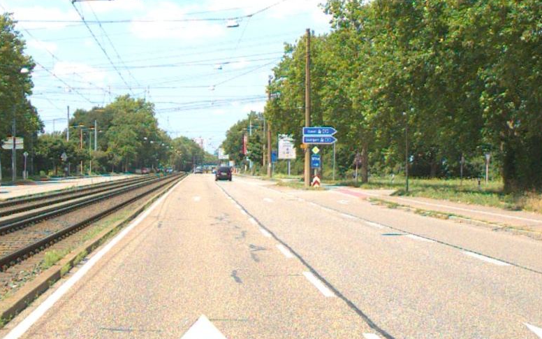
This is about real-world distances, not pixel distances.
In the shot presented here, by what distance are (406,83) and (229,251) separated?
1652 inches

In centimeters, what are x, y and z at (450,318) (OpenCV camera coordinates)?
(190, 151, 1211)

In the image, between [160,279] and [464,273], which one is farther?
[464,273]

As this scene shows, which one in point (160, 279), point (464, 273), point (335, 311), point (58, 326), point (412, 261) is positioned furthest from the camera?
point (412, 261)

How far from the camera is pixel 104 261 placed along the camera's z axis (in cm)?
1794

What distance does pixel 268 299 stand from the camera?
1336 centimetres

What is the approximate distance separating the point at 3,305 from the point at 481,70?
1566 inches

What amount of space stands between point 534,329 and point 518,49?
3287 cm

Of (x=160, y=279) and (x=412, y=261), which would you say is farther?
(x=412, y=261)

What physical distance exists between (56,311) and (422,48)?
44.6 metres

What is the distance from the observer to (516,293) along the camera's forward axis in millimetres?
14586

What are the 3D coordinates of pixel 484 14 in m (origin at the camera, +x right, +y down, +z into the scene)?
(7.30, -5.07, 38.91)

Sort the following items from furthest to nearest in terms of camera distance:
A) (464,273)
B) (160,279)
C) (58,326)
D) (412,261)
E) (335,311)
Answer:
(412,261) → (464,273) → (160,279) → (335,311) → (58,326)

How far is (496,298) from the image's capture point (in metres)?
14.0

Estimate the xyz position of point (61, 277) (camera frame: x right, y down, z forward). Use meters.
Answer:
(-2.80, 1.37, 14.99)

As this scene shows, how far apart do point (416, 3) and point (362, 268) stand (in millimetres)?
35342

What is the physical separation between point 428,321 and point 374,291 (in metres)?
2.77

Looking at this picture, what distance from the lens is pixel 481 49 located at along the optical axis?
4609cm

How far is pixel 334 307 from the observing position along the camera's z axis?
12.8 m

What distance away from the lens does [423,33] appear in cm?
5272

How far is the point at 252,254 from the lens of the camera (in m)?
20.1

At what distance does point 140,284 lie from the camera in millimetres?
14711

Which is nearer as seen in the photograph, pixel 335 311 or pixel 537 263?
pixel 335 311
